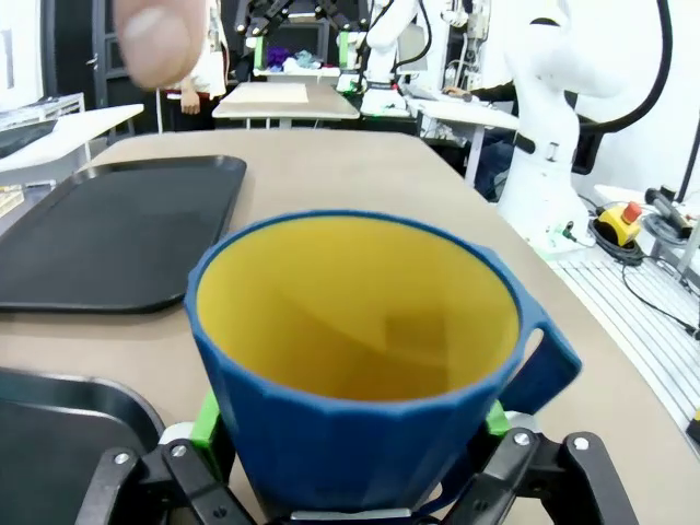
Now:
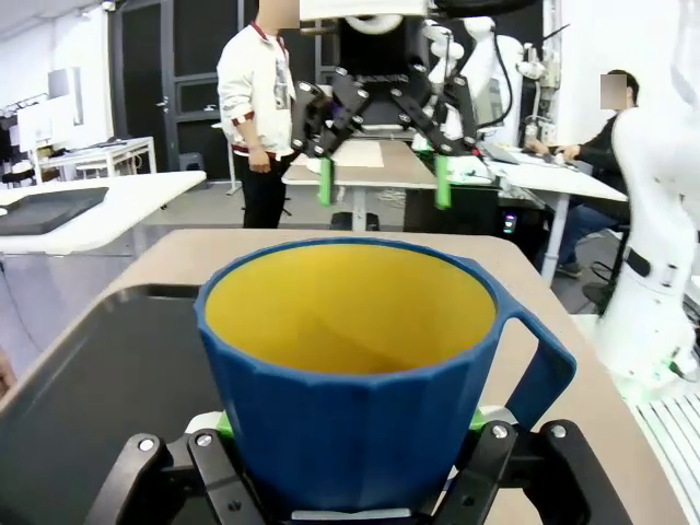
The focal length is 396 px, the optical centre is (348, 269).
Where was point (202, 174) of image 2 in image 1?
[141, 106]
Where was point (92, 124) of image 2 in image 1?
[22, 86]
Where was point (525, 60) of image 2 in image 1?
[451, 10]
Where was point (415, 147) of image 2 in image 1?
[339, 88]
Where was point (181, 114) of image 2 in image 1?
[110, 70]
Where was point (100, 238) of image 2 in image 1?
[52, 155]
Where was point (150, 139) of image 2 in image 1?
[81, 95]
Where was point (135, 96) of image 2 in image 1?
[65, 55]
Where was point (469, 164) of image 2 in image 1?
[389, 98]
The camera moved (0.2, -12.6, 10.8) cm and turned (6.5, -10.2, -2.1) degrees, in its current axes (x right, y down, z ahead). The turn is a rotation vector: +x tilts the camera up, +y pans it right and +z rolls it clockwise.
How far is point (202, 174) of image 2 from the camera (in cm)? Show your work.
Same point in image 1: (141, 106)
Lens distortion: too large to triangulate
Depth ~ 114.4 cm
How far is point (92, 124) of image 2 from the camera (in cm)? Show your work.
Same point in image 1: (22, 86)
Lens distortion: too large to triangulate
Depth ~ 436.3 cm
